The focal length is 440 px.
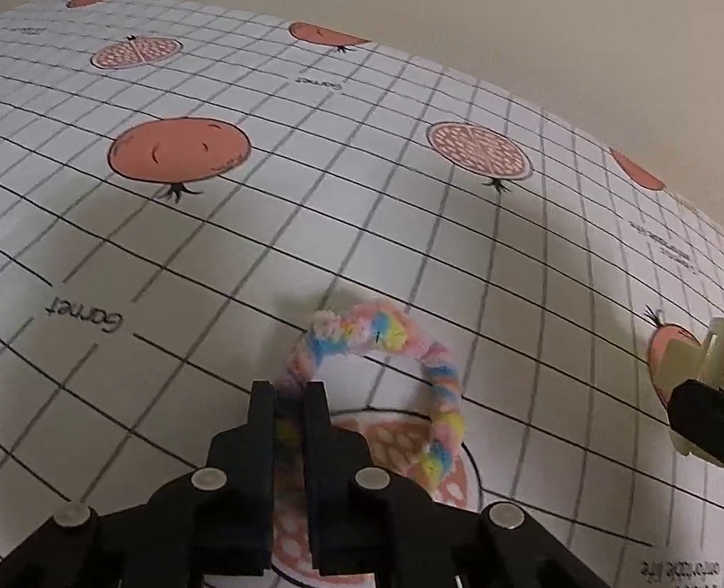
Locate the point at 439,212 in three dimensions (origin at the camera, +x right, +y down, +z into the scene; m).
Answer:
(0.038, -0.039, 0.207)

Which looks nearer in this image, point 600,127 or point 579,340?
point 579,340

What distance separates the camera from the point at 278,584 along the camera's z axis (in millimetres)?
98

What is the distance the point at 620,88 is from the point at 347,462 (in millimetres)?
401

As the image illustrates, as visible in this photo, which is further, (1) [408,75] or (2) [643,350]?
(1) [408,75]

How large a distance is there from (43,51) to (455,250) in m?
0.357

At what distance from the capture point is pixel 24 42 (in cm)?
25.9

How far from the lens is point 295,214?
0.604 feet

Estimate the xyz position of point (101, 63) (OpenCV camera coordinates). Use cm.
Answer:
(-18.3, -17.1, 24.4)

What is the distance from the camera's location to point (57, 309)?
128 millimetres

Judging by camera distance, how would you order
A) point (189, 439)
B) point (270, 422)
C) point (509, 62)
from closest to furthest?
point (270, 422) < point (189, 439) < point (509, 62)

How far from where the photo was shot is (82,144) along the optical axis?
184 mm

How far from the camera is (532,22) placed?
0.309m

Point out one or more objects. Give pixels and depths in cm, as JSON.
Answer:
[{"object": "pastel rainbow hair scrunchie", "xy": [380, 364], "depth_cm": 14.9}, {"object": "pomegranate-print tablecloth", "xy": [71, 236], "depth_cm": 14.9}]

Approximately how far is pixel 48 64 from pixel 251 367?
298 mm

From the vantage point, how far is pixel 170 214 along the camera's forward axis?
0.552 ft

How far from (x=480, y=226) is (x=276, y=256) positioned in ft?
0.336

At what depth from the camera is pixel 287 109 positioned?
0.779 ft
